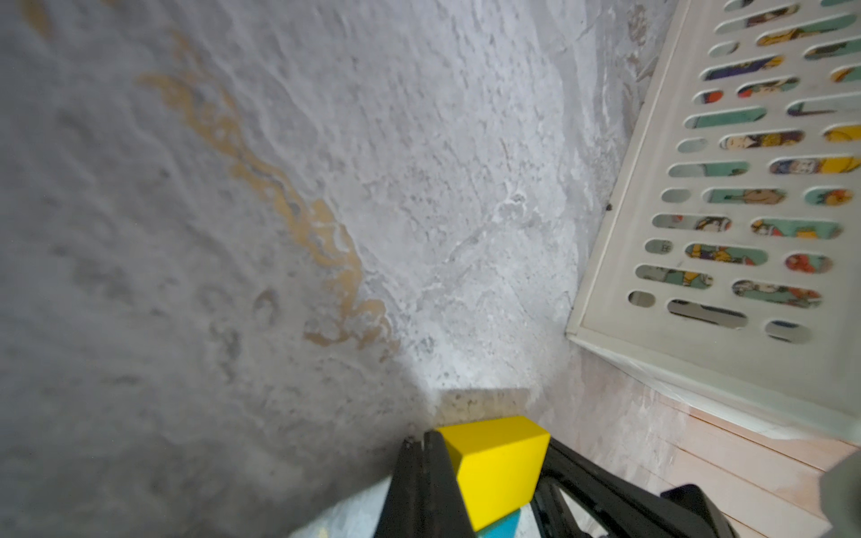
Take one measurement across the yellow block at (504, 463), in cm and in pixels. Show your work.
Physical span ~ 3.6 cm
Endpoints: (489, 420), (520, 506)
Span in the image = sqrt((520 - 489)**2 + (506 - 420)**2) = 91 px
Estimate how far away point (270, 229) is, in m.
0.06
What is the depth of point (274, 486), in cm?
7.1
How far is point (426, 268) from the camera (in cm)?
8.8
